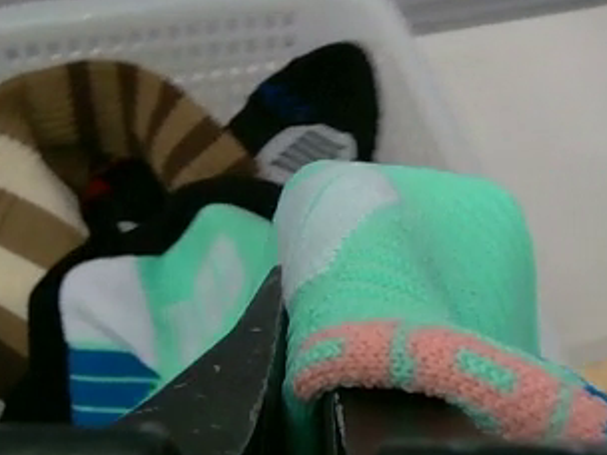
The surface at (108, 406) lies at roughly 322 millimeters from the camera.
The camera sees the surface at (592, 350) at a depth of 429 millimeters.
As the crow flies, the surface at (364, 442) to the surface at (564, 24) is 554 millimeters.
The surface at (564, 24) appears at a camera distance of 564 millimeters.
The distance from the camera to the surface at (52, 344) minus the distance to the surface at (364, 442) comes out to 257 millimeters.
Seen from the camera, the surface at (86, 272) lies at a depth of 318 millimeters.
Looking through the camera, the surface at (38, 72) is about 358 millimeters away.
